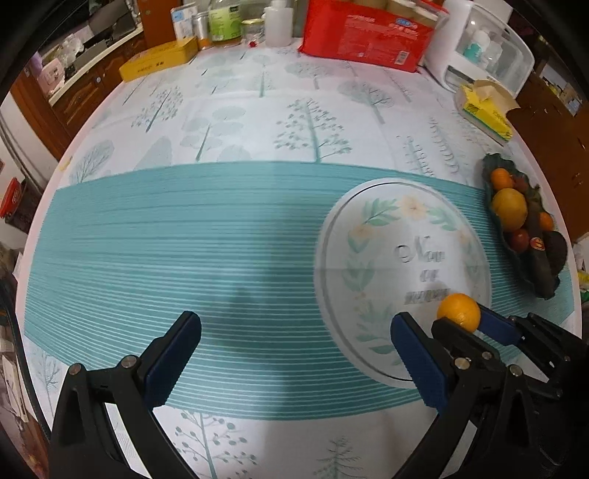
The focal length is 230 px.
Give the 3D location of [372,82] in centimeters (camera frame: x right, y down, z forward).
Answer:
(14.0, -29.6, 30.4)

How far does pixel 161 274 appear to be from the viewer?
0.166m

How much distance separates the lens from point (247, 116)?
0.240 meters

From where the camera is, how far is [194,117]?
24.0 cm

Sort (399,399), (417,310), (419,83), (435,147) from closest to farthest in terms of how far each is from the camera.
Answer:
(399,399) → (417,310) → (435,147) → (419,83)

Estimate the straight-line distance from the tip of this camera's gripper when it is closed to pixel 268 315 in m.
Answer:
0.038

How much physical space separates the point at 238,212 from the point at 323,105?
0.196m

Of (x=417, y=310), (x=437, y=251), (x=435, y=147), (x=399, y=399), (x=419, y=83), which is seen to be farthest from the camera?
(x=419, y=83)

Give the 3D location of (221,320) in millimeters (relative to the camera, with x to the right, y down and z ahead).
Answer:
(-53, 53, 157)

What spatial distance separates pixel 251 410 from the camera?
0.133m

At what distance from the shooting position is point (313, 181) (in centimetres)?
20.7

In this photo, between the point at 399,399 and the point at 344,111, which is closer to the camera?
the point at 399,399

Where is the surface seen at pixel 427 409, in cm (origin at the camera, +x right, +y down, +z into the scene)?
(11.6, 13.8, 13.4)

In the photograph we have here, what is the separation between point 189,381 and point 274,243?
13.0 centimetres

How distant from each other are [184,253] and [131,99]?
1.222ft

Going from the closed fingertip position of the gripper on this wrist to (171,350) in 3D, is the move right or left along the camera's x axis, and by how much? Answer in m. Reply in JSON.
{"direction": "left", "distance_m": 0.050}

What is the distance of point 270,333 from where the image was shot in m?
0.156

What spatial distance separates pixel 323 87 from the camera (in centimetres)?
27.9

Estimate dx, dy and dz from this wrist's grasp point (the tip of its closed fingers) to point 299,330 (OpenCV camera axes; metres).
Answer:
(0.005, 0.024, 0.028)

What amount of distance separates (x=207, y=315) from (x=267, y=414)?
0.087 m

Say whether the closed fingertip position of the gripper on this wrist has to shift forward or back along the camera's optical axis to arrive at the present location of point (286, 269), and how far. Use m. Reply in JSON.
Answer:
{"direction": "forward", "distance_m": 0.044}

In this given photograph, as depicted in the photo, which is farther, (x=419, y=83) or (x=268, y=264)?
(x=419, y=83)

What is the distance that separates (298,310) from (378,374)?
3.23 inches

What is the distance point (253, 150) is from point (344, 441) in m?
0.281

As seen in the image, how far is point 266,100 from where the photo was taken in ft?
0.841

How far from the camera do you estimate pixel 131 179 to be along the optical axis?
200mm

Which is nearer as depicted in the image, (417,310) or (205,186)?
(417,310)
